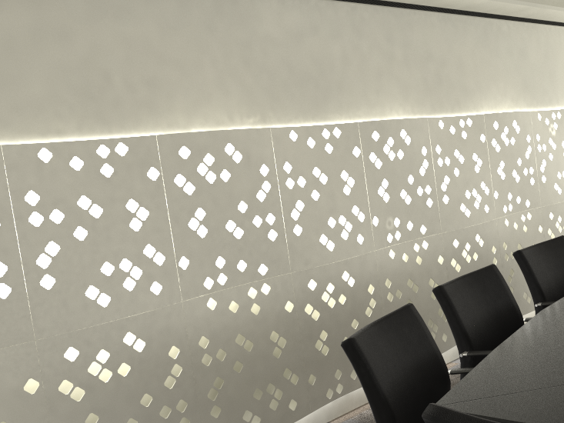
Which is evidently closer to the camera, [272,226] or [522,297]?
[272,226]

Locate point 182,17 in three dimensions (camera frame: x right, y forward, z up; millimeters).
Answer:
(-406, 2826, 793)

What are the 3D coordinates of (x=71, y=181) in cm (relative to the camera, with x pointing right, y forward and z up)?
(-74, 239, 10)

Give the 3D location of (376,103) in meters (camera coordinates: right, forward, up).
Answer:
(0.50, 3.64, 0.57)

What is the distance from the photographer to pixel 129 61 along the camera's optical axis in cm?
264

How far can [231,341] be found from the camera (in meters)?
2.81

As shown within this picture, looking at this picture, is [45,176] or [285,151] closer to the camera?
[45,176]

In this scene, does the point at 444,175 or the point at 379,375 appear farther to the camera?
the point at 444,175

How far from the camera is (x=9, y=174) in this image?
7.32 ft

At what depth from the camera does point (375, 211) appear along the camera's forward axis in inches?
137

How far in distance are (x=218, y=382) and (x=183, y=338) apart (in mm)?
306

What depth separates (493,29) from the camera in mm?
4503

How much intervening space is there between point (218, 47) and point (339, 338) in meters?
1.44

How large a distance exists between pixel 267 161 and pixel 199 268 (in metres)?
0.59

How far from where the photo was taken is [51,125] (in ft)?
7.90

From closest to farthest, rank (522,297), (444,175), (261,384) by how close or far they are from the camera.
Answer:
(261,384), (444,175), (522,297)

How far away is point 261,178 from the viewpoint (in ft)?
9.74

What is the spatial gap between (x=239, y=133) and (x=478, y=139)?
1899 millimetres

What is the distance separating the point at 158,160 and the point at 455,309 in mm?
1232

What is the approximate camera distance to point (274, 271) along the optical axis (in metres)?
3.00

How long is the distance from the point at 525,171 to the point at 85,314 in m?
3.36

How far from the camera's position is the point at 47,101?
2402mm

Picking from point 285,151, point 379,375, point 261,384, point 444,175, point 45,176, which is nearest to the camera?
point 379,375
